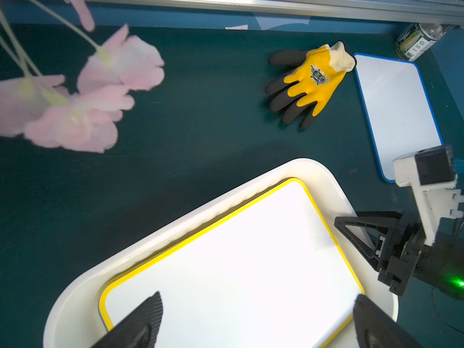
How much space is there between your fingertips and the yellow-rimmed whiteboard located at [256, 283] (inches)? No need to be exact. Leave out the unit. 8
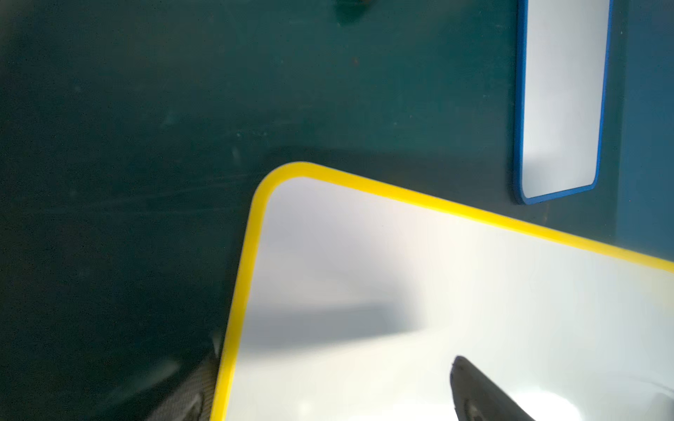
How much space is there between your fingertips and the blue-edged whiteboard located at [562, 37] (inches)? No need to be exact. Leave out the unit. 12
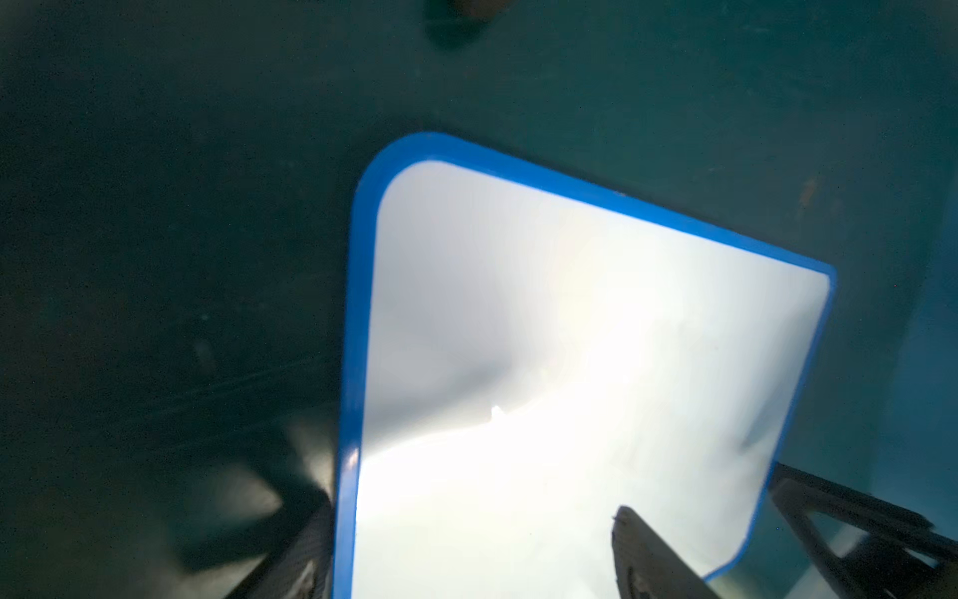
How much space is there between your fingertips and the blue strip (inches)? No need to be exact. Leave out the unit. 4
